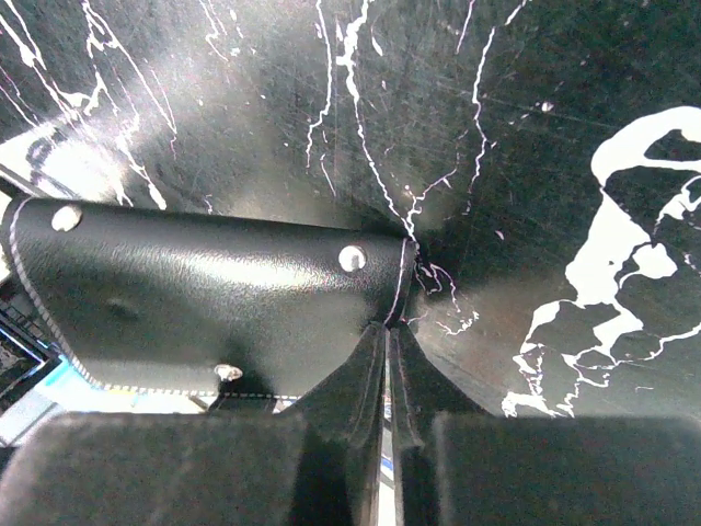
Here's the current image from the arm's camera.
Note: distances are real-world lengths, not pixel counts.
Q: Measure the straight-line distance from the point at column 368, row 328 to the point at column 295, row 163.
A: 0.049 m
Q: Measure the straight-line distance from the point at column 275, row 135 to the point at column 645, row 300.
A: 0.097 m
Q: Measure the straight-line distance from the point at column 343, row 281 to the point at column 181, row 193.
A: 0.102 m
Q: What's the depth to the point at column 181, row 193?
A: 0.194 m
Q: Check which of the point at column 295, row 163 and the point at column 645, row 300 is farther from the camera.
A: the point at column 295, row 163
